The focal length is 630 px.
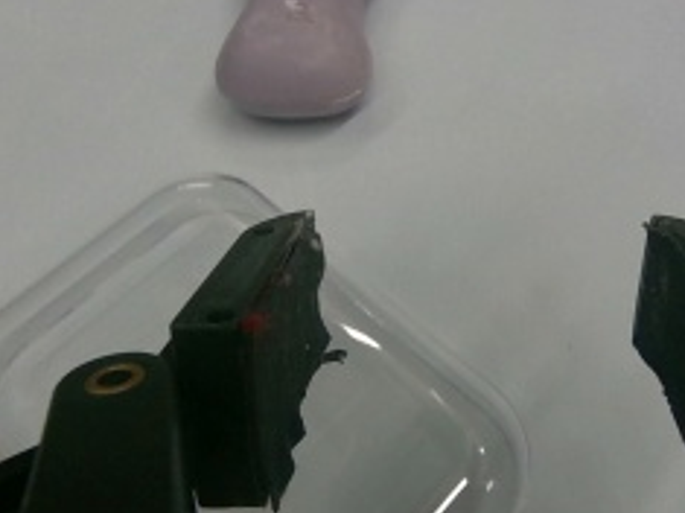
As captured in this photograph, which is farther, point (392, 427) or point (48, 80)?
point (48, 80)

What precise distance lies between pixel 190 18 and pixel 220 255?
0.369ft

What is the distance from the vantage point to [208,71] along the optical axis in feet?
0.786

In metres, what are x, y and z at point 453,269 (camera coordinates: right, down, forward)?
(0.033, 0.004, 0.183)

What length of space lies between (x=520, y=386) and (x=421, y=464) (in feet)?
0.108

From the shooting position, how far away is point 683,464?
14.7cm

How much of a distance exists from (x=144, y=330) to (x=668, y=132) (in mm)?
175

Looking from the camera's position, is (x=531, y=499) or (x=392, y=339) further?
(x=392, y=339)

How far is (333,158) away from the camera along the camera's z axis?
21.0 cm

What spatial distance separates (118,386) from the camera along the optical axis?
73mm

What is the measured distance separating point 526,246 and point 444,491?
7.4 cm

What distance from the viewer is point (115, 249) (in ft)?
0.672

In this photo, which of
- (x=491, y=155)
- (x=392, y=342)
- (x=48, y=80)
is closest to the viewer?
(x=392, y=342)

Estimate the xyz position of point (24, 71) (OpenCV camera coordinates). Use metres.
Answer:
(-0.118, -0.070, 0.253)

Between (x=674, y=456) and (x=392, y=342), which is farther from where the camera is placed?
(x=392, y=342)

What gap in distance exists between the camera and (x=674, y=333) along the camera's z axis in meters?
0.087

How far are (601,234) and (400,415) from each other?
80mm

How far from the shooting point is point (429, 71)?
0.736 ft

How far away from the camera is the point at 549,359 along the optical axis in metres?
0.166

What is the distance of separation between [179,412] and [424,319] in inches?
4.47

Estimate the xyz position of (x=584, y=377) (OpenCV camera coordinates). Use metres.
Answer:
(0.064, 0.032, 0.162)

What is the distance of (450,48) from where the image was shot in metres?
0.228

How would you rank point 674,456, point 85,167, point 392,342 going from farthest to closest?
point 85,167
point 392,342
point 674,456
